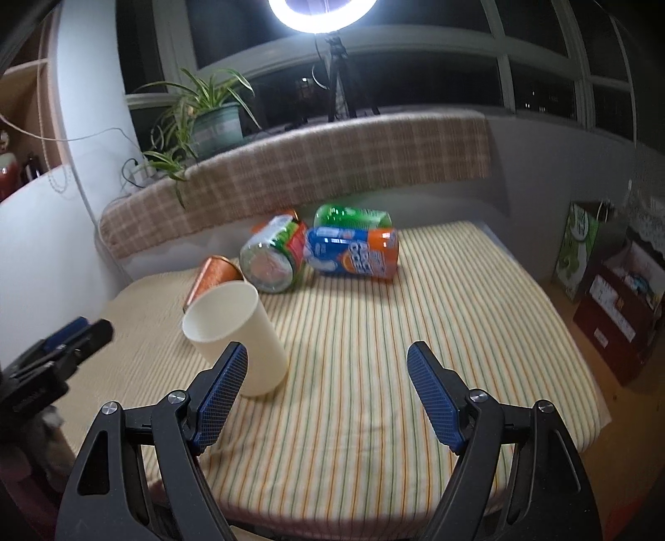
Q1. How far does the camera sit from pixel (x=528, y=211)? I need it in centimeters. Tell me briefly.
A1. Pixel (x=528, y=211) has a depth from the camera of 43.3 centimetres.

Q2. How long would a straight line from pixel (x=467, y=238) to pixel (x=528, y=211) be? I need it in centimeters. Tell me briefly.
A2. Measured point to point, pixel (x=467, y=238) and pixel (x=528, y=211) are 25.6 centimetres apart.

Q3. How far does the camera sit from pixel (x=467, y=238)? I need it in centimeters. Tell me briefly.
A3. The estimated depth of pixel (x=467, y=238) from the camera is 36.2 centimetres.

